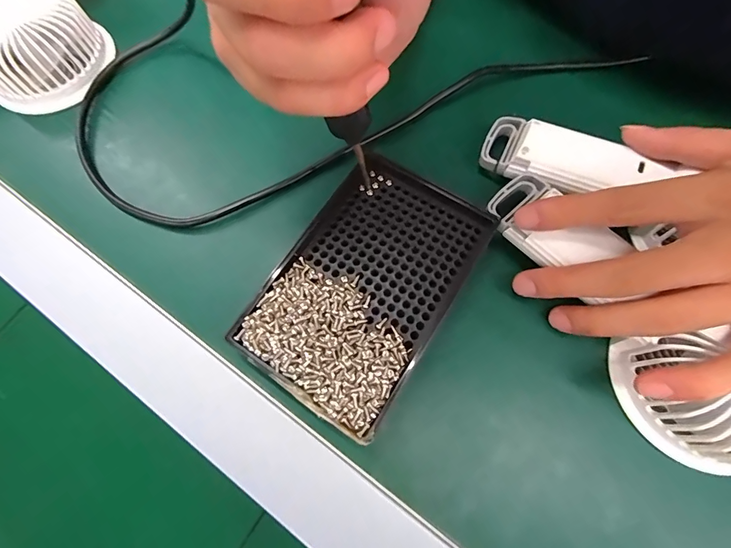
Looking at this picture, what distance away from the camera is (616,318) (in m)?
0.179

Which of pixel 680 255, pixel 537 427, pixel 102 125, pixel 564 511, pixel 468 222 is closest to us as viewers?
pixel 680 255

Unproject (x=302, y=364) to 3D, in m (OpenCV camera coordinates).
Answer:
(-0.031, 0.044, 0.185)

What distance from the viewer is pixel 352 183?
231 millimetres

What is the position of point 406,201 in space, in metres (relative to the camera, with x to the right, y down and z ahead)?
(0.025, -0.044, 0.227)

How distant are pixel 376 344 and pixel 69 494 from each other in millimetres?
373

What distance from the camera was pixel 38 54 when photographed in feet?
0.810

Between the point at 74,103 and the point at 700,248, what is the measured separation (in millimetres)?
382

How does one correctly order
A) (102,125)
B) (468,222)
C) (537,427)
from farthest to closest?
1. (537,427)
2. (102,125)
3. (468,222)

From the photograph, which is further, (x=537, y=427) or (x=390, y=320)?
(x=537, y=427)

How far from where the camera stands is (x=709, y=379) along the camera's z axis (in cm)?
15.5

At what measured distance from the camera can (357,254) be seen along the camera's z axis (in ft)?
0.706

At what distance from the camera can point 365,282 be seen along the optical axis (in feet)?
0.685

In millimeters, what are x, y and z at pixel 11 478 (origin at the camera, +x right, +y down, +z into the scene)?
(-328, 190, 349)

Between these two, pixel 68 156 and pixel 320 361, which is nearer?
pixel 320 361

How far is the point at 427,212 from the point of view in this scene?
22.4 cm

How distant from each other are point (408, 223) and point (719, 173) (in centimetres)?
13.9

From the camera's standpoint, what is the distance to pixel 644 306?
0.173 meters

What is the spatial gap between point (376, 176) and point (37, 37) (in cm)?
24.1

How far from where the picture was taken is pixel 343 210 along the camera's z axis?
0.225 metres

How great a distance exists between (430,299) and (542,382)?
314 millimetres

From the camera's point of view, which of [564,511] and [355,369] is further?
[564,511]

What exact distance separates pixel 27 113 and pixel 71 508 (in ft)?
1.137
